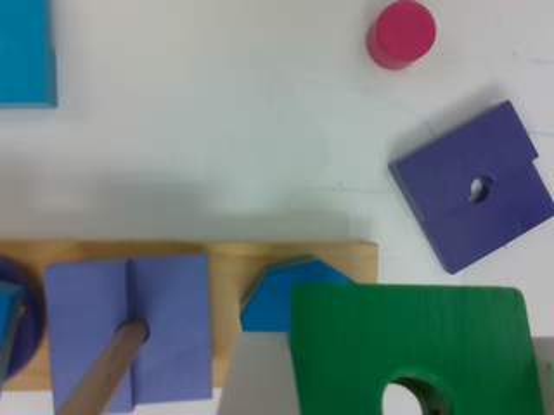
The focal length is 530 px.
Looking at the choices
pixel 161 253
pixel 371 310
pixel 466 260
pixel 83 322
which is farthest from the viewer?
pixel 466 260

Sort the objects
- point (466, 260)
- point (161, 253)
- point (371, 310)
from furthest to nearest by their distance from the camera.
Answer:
point (466, 260) > point (161, 253) > point (371, 310)

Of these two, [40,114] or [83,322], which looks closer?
[83,322]

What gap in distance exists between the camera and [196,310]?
0.920 feet

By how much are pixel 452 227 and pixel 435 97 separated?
82mm

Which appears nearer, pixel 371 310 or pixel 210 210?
pixel 371 310

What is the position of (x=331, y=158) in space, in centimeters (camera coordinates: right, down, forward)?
(3.3, -3.0, 33.0)

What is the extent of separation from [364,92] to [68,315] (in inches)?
8.33

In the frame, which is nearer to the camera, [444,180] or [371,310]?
[371,310]

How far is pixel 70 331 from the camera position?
267mm

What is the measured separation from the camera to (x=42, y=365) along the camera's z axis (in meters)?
0.302

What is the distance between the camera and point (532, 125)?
1.111 ft

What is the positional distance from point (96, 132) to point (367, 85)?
16.8 centimetres

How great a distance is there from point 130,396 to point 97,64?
0.624ft

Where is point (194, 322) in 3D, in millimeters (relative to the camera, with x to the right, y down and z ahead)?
(-44, 61, 280)

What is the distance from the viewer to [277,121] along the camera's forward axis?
0.327m

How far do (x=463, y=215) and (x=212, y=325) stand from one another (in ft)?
0.543

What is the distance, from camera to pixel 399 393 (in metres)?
0.336

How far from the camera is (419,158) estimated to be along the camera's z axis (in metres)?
0.317

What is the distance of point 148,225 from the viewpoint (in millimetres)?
324

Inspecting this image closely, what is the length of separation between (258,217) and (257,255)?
2.9 centimetres

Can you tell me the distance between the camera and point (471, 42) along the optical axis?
1.096 feet

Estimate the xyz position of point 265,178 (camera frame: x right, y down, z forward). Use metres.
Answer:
(-0.008, -0.017, 0.328)
